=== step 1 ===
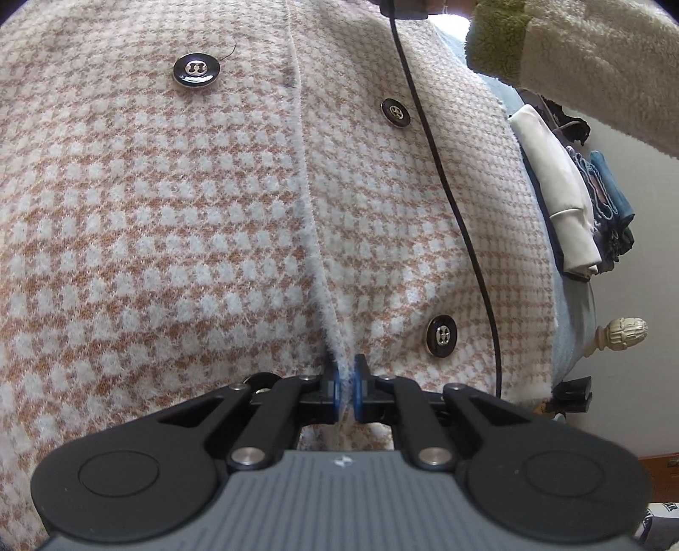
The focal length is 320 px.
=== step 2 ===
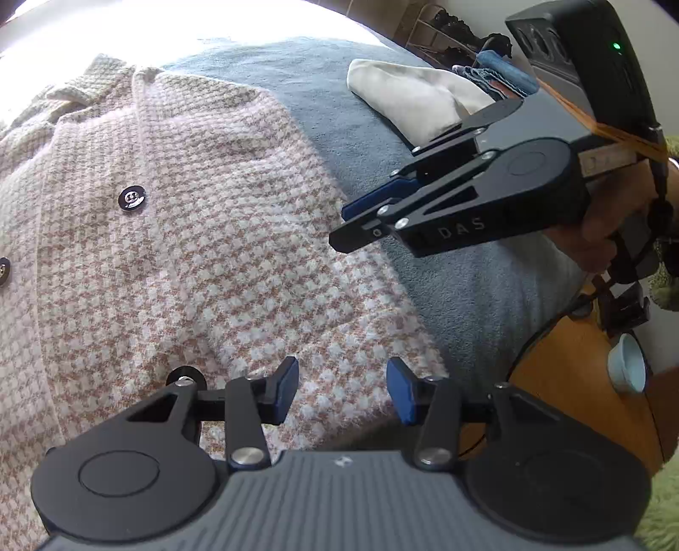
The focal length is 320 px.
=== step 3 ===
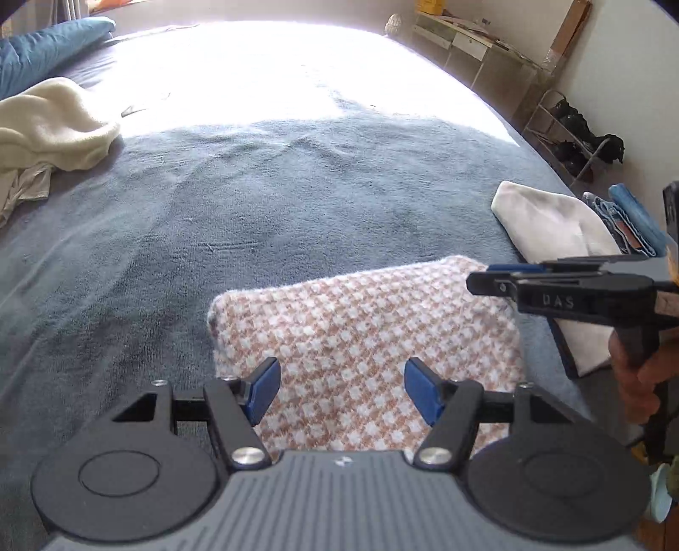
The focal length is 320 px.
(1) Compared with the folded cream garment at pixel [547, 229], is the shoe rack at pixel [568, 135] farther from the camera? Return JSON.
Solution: {"answer": true}
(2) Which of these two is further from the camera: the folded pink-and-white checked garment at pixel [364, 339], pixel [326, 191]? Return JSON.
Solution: {"answer": "pixel [326, 191]"}
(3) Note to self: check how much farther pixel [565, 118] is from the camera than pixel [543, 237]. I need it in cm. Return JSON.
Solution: {"answer_cm": 77.4}
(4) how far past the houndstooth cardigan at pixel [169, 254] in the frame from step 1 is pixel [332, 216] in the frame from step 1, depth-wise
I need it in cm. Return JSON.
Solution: {"answer_cm": 4.6}
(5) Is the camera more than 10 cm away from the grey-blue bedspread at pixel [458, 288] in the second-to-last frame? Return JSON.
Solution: {"answer": true}
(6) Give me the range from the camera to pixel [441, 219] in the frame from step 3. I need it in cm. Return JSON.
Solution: {"answer_cm": 40.6}
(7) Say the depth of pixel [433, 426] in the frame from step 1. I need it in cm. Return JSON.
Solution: {"answer_cm": 7.3}
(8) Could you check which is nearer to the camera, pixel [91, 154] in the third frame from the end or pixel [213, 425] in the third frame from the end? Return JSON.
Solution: {"answer": "pixel [213, 425] in the third frame from the end"}
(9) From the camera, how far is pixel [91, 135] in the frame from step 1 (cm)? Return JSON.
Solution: {"answer_cm": 9.8}
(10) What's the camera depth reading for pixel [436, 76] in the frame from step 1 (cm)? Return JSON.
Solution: {"answer_cm": 26.2}
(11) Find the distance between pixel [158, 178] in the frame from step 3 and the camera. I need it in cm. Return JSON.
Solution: {"answer_cm": 35.2}
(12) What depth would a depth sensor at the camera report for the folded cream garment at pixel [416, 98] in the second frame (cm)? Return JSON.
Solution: {"answer_cm": 35.9}
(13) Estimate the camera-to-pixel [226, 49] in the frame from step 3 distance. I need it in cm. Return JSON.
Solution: {"answer_cm": 68.2}
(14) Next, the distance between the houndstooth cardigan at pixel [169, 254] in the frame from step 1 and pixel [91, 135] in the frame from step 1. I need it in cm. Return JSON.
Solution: {"answer_cm": 7.4}
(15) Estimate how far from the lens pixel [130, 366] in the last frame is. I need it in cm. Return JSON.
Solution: {"answer_cm": 22.3}
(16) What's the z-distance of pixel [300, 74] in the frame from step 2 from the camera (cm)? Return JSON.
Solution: {"answer_cm": 42.1}
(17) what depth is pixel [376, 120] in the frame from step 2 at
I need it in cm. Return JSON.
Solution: {"answer_cm": 39.6}
